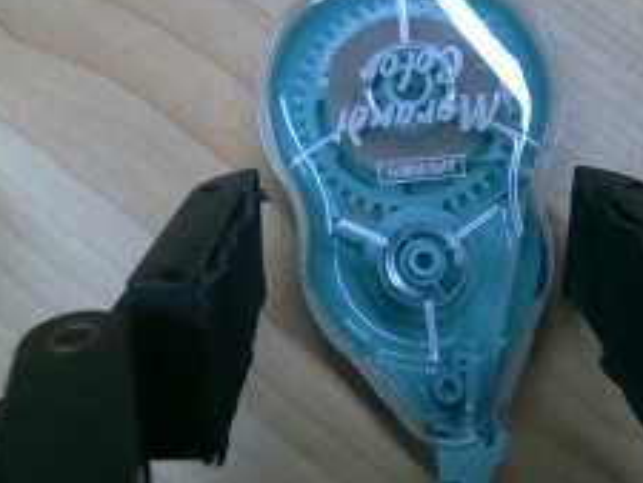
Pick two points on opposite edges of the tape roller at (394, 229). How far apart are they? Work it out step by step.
Real size: about 4.0 cm
Edge pixels: (299, 227), (551, 234)
Apparent size = sqrt((551 - 299)^2 + (234 - 227)^2) = 252 px
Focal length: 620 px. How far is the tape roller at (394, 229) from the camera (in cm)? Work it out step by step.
Distance from the camera = focal length * real size / apparent size = 620 * 4.0 / 252 = 9.8 cm
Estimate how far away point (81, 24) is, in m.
0.122
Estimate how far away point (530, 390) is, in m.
0.107
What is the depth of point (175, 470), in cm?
10.1
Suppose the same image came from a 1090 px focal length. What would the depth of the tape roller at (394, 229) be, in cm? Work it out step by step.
Distance from the camera = focal length * real size / apparent size = 1090 * 4.0 / 252 = 17.3 cm
